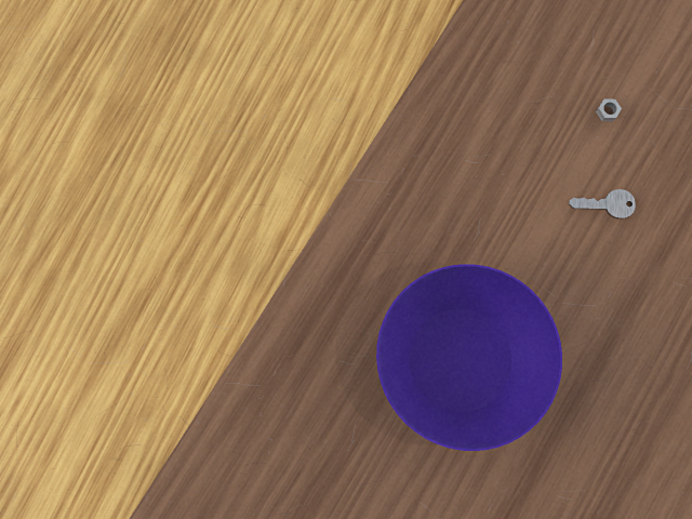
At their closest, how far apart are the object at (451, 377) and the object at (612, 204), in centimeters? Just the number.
7.8
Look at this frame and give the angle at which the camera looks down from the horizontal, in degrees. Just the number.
79
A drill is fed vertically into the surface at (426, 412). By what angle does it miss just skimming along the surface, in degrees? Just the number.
37
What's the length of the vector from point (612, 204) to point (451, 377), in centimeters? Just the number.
15.3
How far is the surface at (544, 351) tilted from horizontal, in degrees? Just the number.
62
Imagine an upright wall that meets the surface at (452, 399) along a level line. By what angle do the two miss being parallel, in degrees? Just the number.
90
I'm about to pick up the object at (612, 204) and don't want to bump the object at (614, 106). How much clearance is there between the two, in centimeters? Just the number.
4.7
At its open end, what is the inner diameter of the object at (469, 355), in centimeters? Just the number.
10.4
